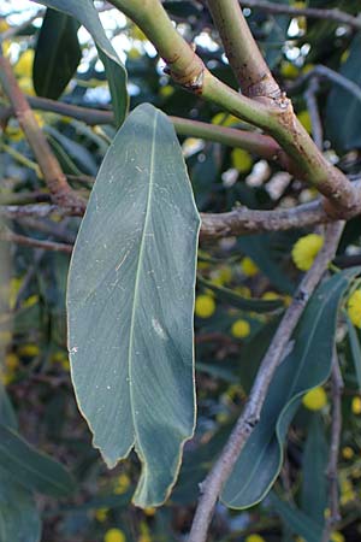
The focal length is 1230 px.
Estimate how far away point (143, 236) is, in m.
0.331
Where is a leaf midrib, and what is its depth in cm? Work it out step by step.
Location: (137, 283)
Edge pixels: (137, 449), (157, 112)
Apparent size = sqrt((157 - 137)**2 + (449 - 112)**2) = 338 px
Actual size ~ 9.0 cm
Depth = focal length * actual size / apparent size = 1230 * 9.0 / 338 = 32.8 cm
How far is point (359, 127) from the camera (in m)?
0.541
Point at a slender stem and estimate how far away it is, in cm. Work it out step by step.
Location: (179, 125)
Edge pixels: (6, 111), (285, 154)
Apparent size = sqrt((285 - 6)**2 + (154 - 111)**2) = 282 px
Actual size ~ 8.4 cm
Depth = focal length * actual size / apparent size = 1230 * 8.4 / 282 = 36.6 cm
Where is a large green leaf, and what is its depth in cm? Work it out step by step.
Location: (136, 302)
Edge pixels: (136, 501), (140, 107)
Apparent size = sqrt((140 - 136)**2 + (501 - 107)**2) = 394 px
Actual size ~ 10.4 cm
Depth = focal length * actual size / apparent size = 1230 * 10.4 / 394 = 32.5 cm
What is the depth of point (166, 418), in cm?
31.4
